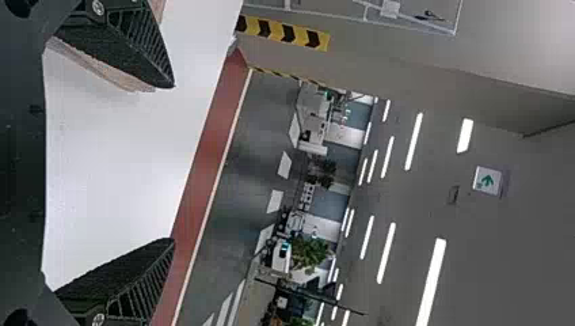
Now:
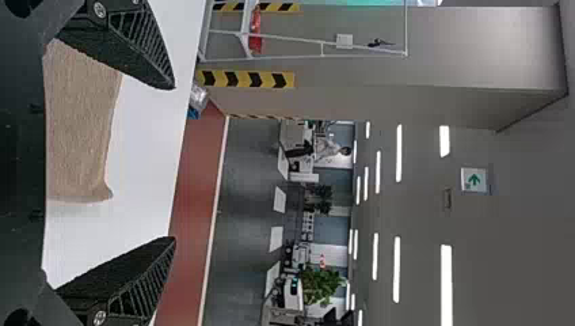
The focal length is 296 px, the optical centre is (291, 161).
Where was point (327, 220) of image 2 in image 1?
[326, 195]
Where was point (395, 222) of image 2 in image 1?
[395, 208]
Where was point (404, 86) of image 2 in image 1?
[443, 68]
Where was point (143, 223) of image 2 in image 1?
[175, 138]
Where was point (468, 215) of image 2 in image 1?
[472, 214]
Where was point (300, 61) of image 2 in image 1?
[339, 22]
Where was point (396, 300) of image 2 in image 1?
[379, 281]
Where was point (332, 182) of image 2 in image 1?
[338, 159]
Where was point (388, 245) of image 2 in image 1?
[382, 229]
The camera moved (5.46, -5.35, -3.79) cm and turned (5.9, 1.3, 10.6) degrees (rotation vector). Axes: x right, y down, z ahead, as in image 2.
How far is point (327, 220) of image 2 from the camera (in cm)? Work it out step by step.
In image 1: (326, 195)
Lens distortion: small
With the camera's turn undone = (326, 195) rotated by (-5.9, -1.3, -10.6) degrees = (328, 219)
Shift in x = 328 - 327 = 1 px, too small to triangulate
Depth: about 1397.0 cm
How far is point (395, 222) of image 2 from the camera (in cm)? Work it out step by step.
In image 1: (395, 208)
Lens distortion: small
With the camera's turn undone = (395, 208) rotated by (-5.9, -1.3, -10.6) degrees = (399, 219)
Shift in x = 399 - 395 = 4 px, too small to triangulate
Depth: about 648.8 cm
